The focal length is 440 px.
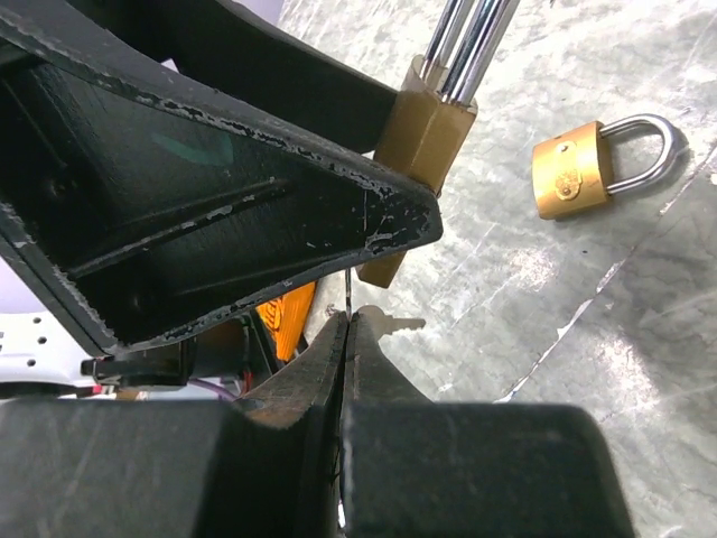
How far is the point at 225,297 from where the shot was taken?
0.10 meters

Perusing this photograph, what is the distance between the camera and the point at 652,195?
0.18 m

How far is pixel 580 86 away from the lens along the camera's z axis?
20.6 centimetres

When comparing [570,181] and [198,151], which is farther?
[570,181]

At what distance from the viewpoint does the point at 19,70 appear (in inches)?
3.04

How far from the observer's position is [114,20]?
0.418 feet

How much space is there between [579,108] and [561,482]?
0.21 m

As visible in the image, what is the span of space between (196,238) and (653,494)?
0.19 metres

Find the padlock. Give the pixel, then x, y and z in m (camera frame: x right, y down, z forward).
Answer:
(426, 126), at (0.013, -0.031, 0.096)

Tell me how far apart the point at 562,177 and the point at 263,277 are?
5.87 inches

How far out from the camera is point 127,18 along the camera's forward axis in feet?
0.43

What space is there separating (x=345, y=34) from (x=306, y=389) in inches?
15.29

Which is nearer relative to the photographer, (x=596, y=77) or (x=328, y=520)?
(x=328, y=520)

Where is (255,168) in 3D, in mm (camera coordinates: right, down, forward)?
(-23, -21, 93)

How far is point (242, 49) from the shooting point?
14.5cm

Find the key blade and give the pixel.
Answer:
[348, 289]

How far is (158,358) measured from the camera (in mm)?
380

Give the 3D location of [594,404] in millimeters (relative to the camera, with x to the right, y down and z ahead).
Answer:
(97, 58, 186)

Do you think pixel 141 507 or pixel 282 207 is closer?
pixel 141 507
